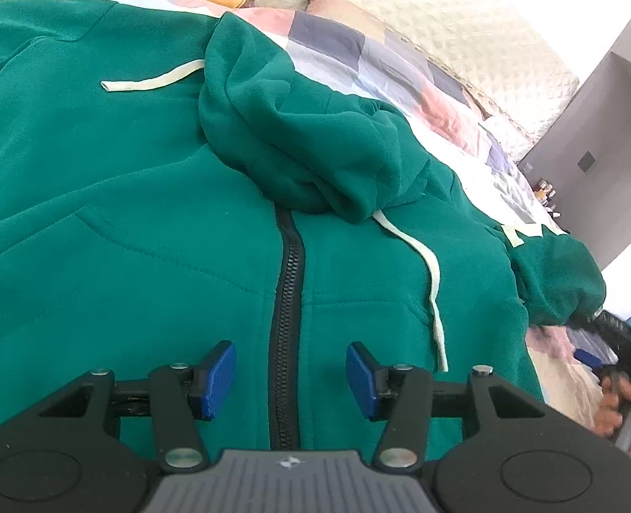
Does the zipper seen at (288, 310) lie farther from the camera than the patchwork quilt seen at (356, 33)? Reply YES or NO. NO
Does the spot at (167, 170) lie farther from the camera than the spot at (199, 96)? Reply YES or NO. NO
Does the spot at (312, 422) lie farther from the camera than the spot at (268, 239)? Reply YES or NO. NO
Does the spot at (250, 102) lie farther from the camera than the spot at (521, 115)? Reply YES or NO. NO
The spot at (539, 3) is how far from the camera? No need to be exact. Reply in plain English. From the lens, the spot at (539, 3) is about 89 centimetres away.
